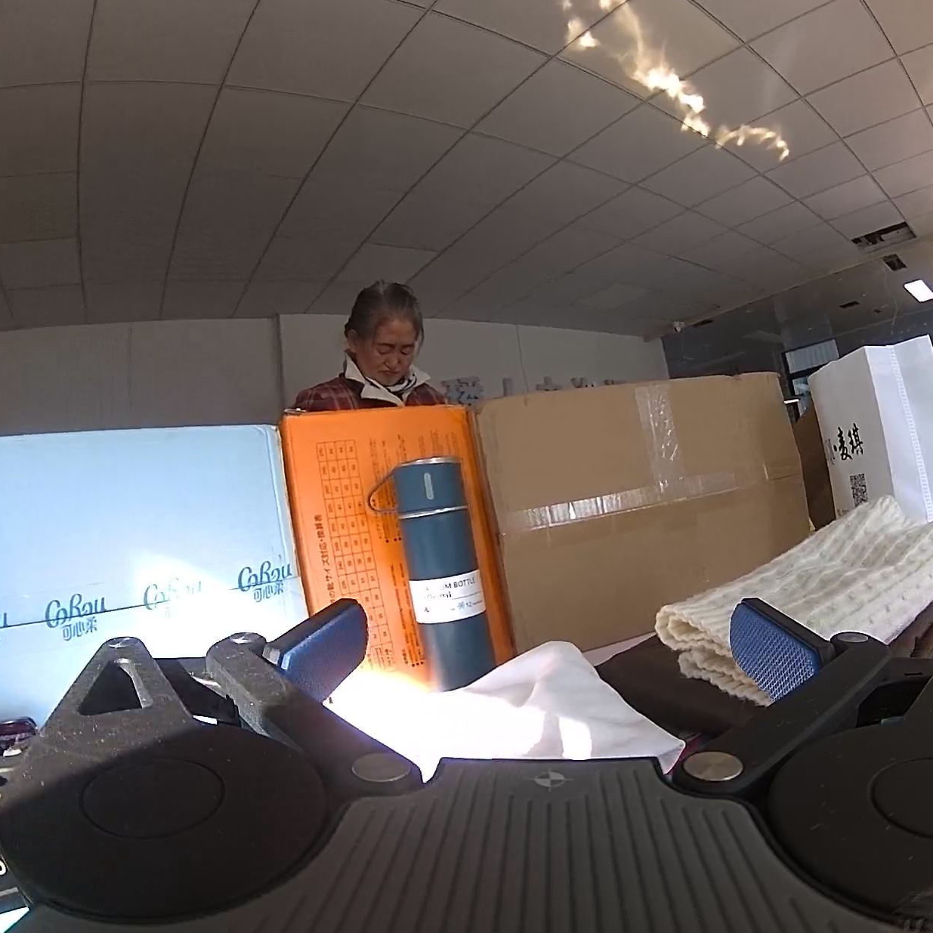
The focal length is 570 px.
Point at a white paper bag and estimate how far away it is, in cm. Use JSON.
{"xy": [881, 403], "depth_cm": 54.3}
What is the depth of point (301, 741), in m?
0.06
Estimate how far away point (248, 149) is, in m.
1.97
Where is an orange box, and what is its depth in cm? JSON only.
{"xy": [335, 454], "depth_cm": 50.0}
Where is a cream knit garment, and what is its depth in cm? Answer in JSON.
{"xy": [910, 560], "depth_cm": 31.1}
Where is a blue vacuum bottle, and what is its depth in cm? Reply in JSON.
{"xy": [432, 505], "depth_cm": 47.5}
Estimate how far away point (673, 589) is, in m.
0.60
